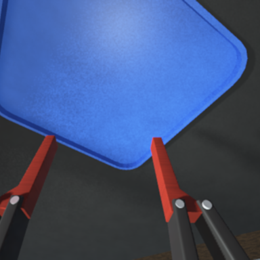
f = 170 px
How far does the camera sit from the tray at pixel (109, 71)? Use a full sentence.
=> Along the camera's viewing axis, the tray at pixel (109, 71) is 23.5 centimeters out.
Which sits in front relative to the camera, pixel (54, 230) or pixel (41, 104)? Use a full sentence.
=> Between pixel (54, 230) and pixel (41, 104), the lens is nearest to pixel (41, 104).
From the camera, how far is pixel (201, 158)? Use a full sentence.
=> From the look of it, pixel (201, 158) is 35.2 centimeters from the camera.
